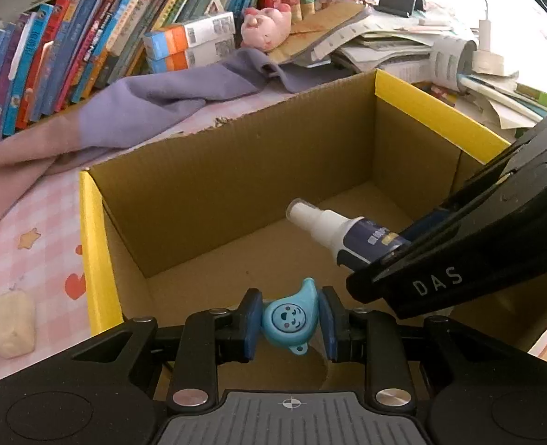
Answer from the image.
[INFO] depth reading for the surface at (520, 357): 6.2cm.
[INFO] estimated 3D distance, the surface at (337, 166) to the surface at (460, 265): 21.7cm.
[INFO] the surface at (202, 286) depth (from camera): 27.5cm.
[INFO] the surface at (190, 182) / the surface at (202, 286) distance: 8.5cm.
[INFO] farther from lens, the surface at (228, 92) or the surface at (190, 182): The surface at (228, 92).
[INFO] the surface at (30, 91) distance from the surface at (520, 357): 67.0cm.
